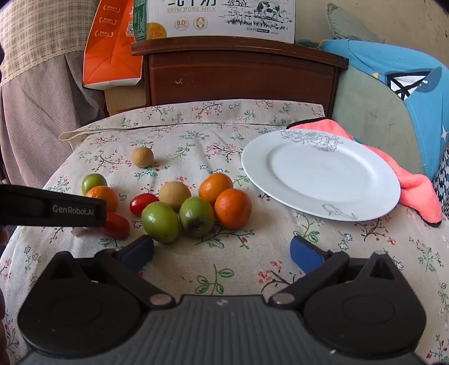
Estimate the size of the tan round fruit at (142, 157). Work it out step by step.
Physical span ≈ 2.6 cm
Edges: (140, 146), (144, 168)
Apparent span = sqrt((144 - 140)^2 + (168 - 146)^2) = 22 px
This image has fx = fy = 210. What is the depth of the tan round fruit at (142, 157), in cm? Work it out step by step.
Distance from the camera = focal length * physical span / apparent span = 210 * 2.6 / 22 = 24.8 cm
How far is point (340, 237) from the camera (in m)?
0.156
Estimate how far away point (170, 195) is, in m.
0.172
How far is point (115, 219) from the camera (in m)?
0.151
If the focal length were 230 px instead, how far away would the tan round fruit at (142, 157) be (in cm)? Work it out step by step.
Distance from the camera = focal length * physical span / apparent span = 230 * 2.6 / 22 = 27.2 cm
